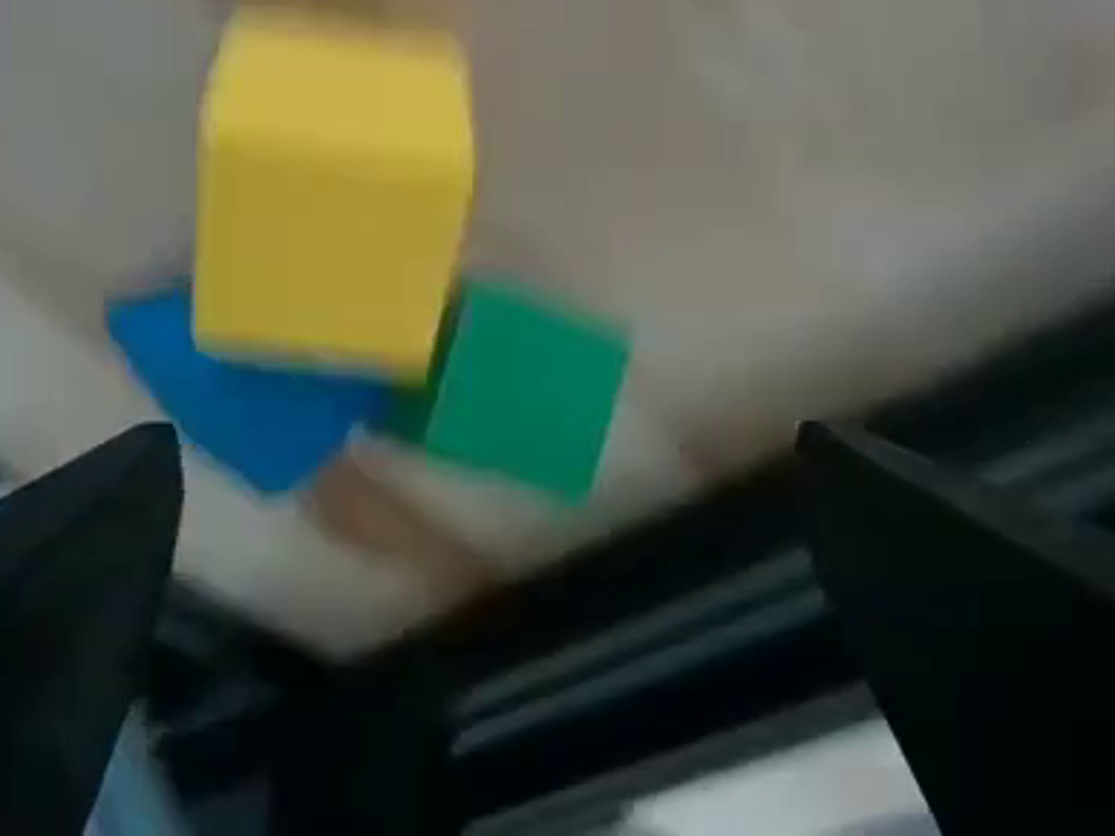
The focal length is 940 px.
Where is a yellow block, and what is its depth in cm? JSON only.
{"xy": [335, 229], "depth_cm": 11.5}
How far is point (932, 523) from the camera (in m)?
0.08
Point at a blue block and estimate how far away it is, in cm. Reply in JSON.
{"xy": [249, 410], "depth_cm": 15.6}
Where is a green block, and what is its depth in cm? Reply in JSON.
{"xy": [528, 390], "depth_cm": 15.3}
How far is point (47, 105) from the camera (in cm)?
13.1
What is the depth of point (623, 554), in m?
0.20
